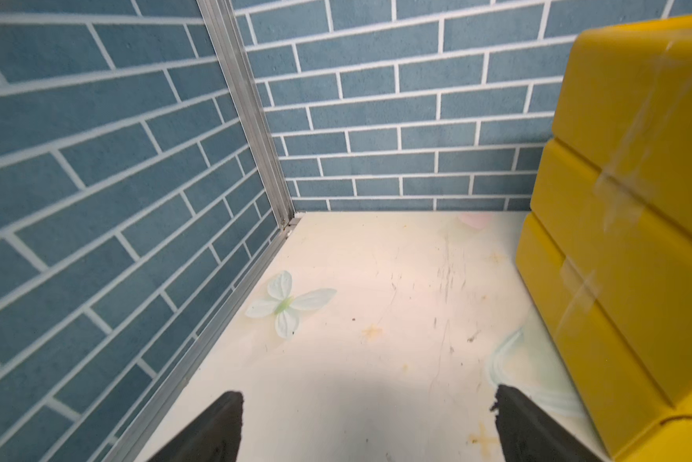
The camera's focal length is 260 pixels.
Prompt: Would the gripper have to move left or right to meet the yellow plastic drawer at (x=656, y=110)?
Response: Right for the yellow plastic drawer at (x=656, y=110).

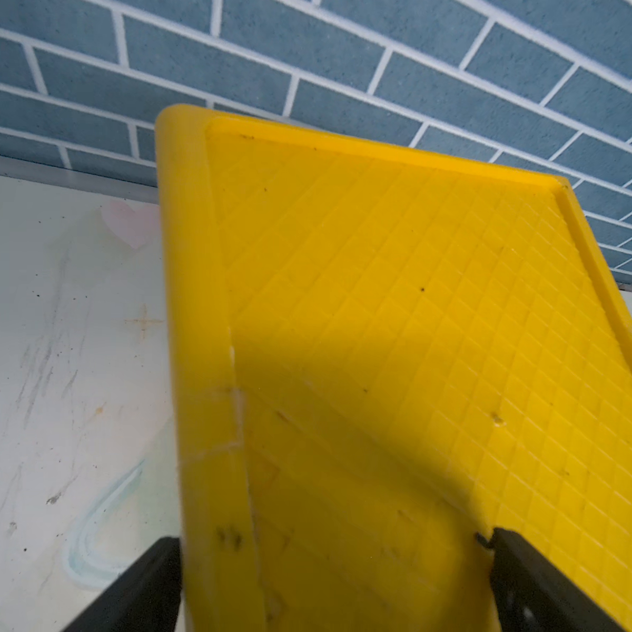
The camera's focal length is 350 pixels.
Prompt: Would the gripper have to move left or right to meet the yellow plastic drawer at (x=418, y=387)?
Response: Right for the yellow plastic drawer at (x=418, y=387).

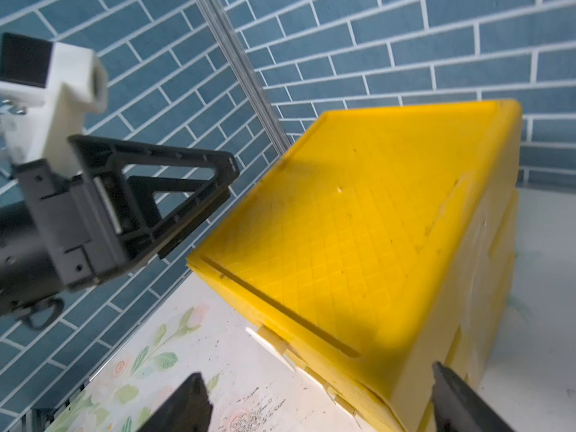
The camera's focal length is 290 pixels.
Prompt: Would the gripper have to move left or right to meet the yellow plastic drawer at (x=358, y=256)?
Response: Right for the yellow plastic drawer at (x=358, y=256).

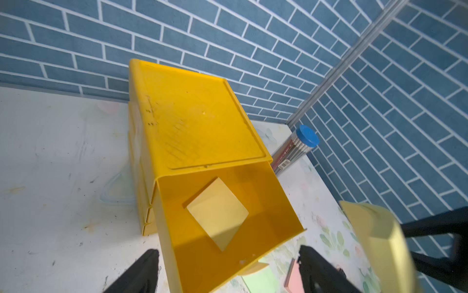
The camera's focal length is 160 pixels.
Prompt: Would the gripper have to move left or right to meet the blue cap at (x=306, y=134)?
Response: Right for the blue cap at (x=306, y=134).

